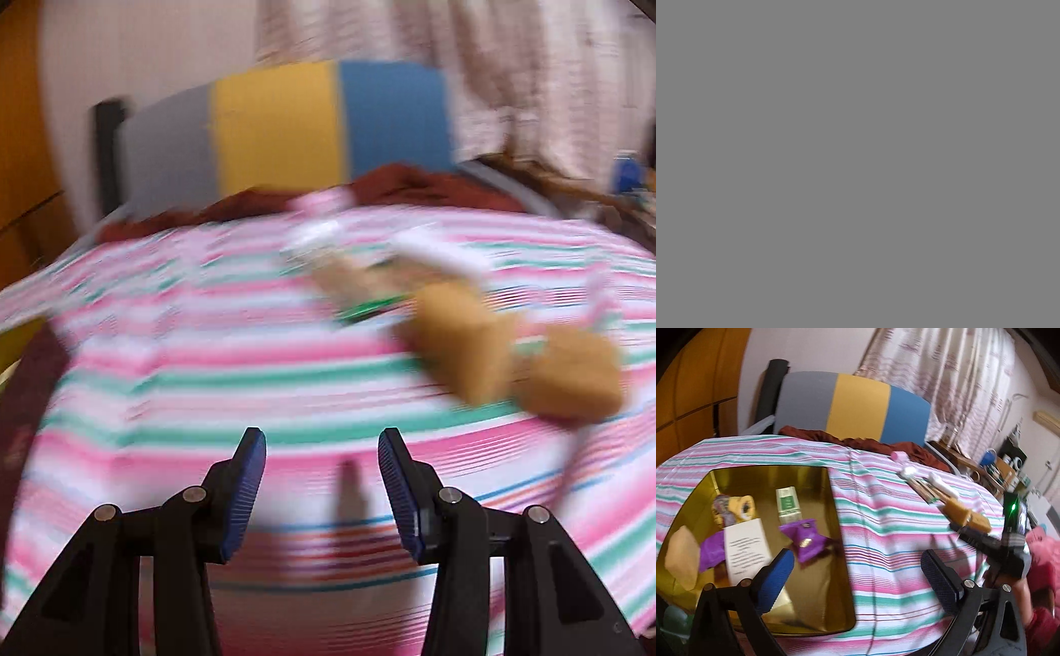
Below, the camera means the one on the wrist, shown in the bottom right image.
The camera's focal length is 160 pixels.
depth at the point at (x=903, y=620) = 16 centimeters
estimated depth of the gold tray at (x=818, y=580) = 18 centimeters
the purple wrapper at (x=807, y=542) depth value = 19 centimeters
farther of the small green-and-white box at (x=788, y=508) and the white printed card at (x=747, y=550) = the small green-and-white box
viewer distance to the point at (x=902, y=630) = 15 centimeters
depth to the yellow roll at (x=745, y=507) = 21 centimeters
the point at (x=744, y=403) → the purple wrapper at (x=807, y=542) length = 149 centimeters
